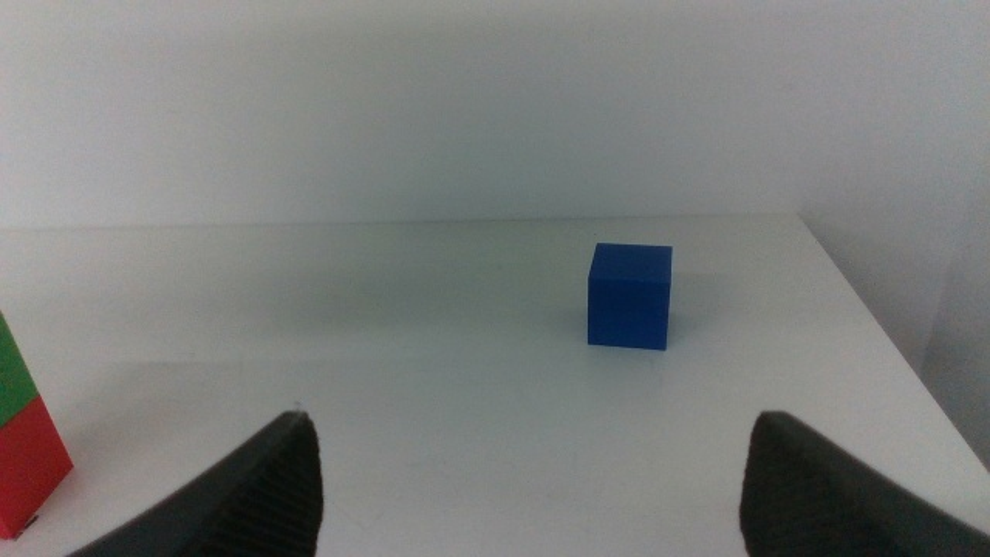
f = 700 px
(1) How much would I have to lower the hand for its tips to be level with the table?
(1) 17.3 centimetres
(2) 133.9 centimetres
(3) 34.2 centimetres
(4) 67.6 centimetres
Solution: (1) 17.3 centimetres
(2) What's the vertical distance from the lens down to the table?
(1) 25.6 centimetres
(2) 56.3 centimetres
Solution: (1) 25.6 centimetres
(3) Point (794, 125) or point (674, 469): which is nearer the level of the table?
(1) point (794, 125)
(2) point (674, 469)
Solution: (2) point (674, 469)
